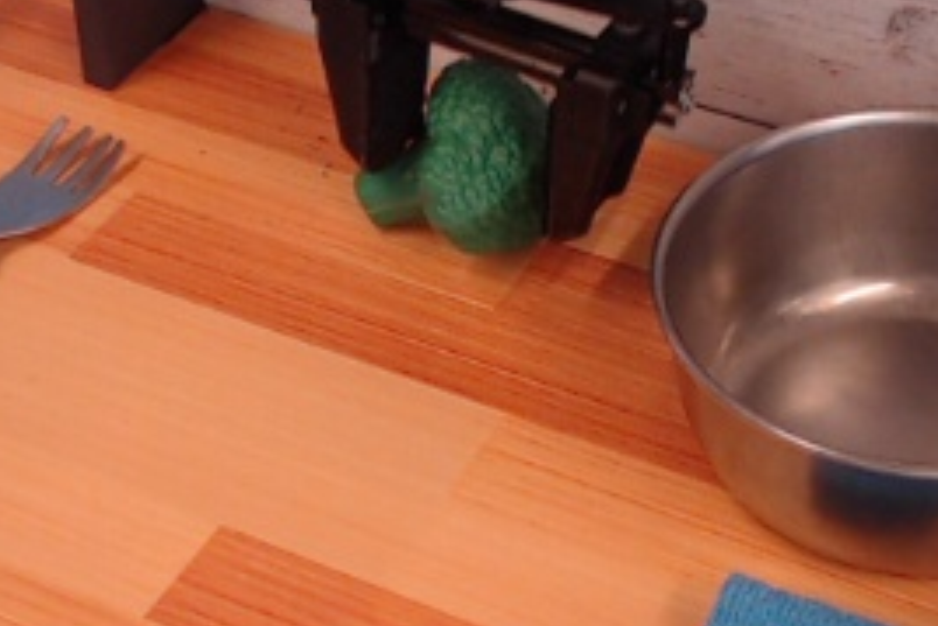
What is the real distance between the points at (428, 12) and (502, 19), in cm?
1.8
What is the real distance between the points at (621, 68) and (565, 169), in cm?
3.0
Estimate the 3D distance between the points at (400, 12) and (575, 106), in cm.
5.2
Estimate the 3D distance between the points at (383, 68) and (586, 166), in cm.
6.1
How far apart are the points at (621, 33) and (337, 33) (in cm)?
7.0
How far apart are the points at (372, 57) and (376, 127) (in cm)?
2.2
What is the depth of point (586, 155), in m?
0.483
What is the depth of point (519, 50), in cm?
48.6
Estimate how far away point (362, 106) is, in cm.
51.0
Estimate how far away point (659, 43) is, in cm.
46.8
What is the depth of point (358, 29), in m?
0.494
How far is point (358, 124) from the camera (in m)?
0.515
